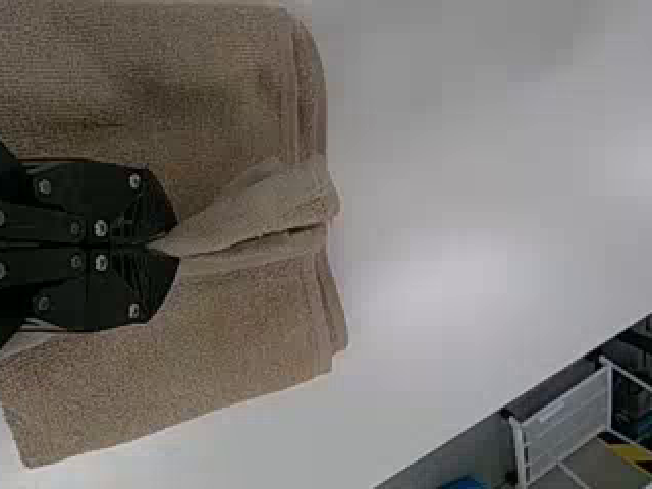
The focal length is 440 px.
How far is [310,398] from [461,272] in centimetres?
16.2

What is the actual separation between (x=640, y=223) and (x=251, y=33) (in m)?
0.44

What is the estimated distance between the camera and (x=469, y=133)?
0.34m

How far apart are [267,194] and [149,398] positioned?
0.459 ft

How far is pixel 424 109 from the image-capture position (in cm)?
31.5

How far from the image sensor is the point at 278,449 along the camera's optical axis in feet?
1.14

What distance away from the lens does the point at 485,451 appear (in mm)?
1855

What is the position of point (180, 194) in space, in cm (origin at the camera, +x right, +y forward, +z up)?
(-8.1, 24.7, 2.8)

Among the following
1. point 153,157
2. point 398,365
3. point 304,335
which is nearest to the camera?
point 153,157

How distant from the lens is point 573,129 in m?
0.38

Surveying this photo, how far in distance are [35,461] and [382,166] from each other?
0.28m

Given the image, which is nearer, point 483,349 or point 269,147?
point 269,147

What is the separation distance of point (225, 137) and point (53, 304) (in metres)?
0.14

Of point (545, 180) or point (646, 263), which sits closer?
point (545, 180)

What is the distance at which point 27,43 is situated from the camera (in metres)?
0.20

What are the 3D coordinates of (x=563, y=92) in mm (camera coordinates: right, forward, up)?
(197, 364, 126)

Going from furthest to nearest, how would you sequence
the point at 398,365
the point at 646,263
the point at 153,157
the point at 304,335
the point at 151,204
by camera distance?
the point at 646,263 → the point at 398,365 → the point at 304,335 → the point at 153,157 → the point at 151,204

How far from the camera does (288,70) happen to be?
254mm

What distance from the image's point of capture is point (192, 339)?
0.27 metres

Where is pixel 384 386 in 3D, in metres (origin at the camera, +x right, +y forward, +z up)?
(0.049, 0.374, -0.120)

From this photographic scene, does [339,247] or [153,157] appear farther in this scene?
[339,247]

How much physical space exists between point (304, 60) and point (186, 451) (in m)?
0.28

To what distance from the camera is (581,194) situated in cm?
40.8
